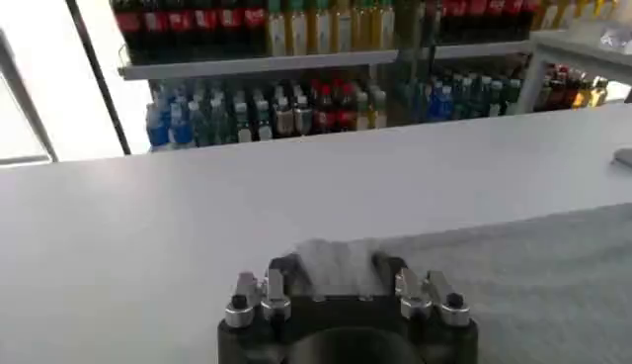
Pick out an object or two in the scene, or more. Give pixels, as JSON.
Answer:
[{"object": "grey cloth", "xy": [341, 259]}]

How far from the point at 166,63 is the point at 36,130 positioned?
1113 mm

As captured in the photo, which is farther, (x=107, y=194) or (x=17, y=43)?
(x=17, y=43)

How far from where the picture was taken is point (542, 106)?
4.369 feet

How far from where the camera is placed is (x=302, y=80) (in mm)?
1281

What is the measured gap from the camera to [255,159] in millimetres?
358

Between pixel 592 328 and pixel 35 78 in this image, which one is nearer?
pixel 592 328

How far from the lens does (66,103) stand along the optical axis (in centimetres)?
160.6

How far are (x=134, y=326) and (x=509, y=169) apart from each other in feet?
1.156

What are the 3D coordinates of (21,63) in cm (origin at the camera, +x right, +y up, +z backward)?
(-135.2, 55.9, -148.3)

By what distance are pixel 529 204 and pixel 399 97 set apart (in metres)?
0.955

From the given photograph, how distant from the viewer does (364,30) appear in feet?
3.515

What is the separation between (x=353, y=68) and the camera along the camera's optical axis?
4.311ft

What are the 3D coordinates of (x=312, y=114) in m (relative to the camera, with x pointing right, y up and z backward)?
(-0.016, 0.259, -1.176)

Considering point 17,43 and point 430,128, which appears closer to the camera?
point 430,128

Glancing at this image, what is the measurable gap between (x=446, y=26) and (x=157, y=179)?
1146 mm

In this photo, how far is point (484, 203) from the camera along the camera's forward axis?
11.39 inches

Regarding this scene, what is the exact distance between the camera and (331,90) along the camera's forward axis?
1168 millimetres
